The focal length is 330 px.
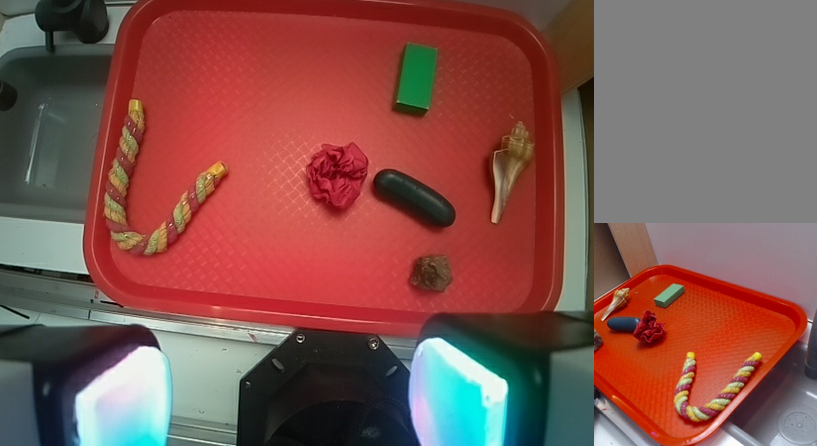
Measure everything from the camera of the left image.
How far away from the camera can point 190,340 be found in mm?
306

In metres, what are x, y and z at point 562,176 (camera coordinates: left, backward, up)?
(-0.246, -0.294, 0.043)

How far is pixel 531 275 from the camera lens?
30.4 cm

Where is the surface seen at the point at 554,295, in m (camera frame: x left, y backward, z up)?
(-0.230, -0.282, -0.065)

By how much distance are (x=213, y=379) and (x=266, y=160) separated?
21.8cm

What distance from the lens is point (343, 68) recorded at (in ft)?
1.066

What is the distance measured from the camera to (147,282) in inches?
11.98

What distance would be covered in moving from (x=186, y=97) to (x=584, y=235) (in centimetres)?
42.3

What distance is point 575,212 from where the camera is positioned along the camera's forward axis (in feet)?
1.030

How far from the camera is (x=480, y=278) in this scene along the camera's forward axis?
0.303 metres

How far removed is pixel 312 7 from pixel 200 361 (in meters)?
0.371

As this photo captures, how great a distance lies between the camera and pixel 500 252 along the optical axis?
30.6 centimetres

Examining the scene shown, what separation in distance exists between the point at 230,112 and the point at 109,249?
0.591 feet

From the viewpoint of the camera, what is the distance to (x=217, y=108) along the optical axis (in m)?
0.322

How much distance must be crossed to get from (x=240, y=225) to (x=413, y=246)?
0.534 feet

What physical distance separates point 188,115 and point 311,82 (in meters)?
0.127

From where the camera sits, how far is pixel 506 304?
0.301 m

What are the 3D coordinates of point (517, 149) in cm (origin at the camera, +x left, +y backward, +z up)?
(-20.1, -29.4, 6.7)
